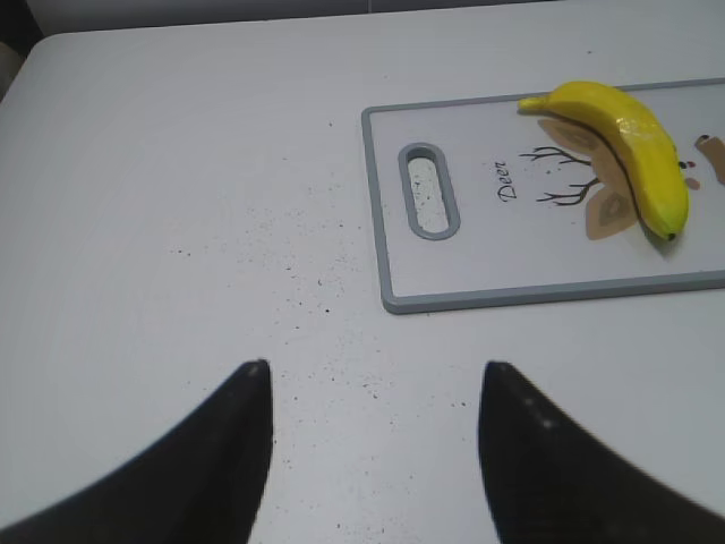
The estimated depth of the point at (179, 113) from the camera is 53 cm.
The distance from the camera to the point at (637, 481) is 8 cm.
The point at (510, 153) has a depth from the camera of 47 cm.
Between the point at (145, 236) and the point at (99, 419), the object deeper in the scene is the point at (145, 236).
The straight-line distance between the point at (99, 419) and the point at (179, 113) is 30 cm.
